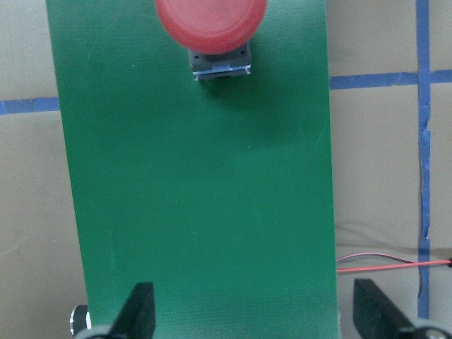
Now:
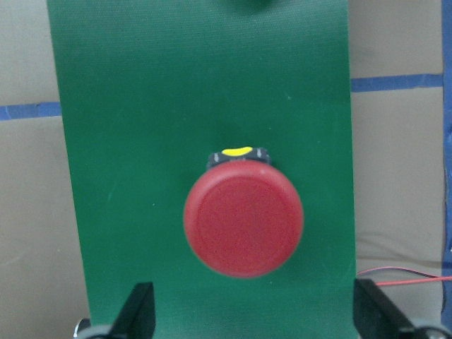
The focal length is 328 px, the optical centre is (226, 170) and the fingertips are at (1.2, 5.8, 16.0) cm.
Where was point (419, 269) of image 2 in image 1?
[396, 255]
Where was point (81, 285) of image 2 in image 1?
[78, 275]
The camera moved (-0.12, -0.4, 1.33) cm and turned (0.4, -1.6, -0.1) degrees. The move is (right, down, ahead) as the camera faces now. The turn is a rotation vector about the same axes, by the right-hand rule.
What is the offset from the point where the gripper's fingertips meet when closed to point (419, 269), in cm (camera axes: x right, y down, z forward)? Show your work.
Match in image 1: (396, 255)
Lens distortion: small
With the camera's turn undone = (396, 255) rotated by (-0.4, 1.6, 0.1) degrees = (408, 259)
Parallax in x = 408 - 419 = -11 px
Pixels from centre = 408 - 226 = 182 px
Depth = (focal length * move right - pixels from centre * move ahead) / parallax = (328 * (-0.12) - 182 * 1.33) / (-11) = (-39.36 - 242.06) / (-11) = -281.42 / (-11) = 25.6 cm
Right of the camera = (x - centre x) * depth / focal length = (419 - 226) * 25.6 / 328 = 15.1 cm
Down from the camera = (y - centre y) * depth / focal length = (269 - 170) * 25.6 / 328 = 7.7 cm
Offset = (right, down, depth) - fingertips = (15.1, 7.7, 25.6) - (1.2, 5.8, 16.0) = (13.9, 1.9, 9.6) cm
Would closing now pinch that exact spot? no
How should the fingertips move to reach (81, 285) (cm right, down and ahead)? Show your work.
Match in image 1: (78, 275)
Lens distortion: small
With the camera's turn undone = (78, 275) rotated by (-0.4, 1.6, 0.1) degrees = (88, 276)
Parallax in y = 276 - 285 = -9 px, too small to triangulate
Depth by eye ≈ 25.6 cm
Right of the camera = (x - centre x) * depth / focal length = (81 - 226) * 25.6 / 328 = -11.3 cm
Down from the camera = (y - centre y) * depth / focal length = (285 - 170) * 25.6 / 328 = 9.0 cm
Offset = (right, down, depth) - fingertips = (-11.3, 9.0, 25.6) - (1.2, 5.8, 16.0) = (-12.5, 3.2, 9.6) cm
Would closing now pinch that exact spot? no
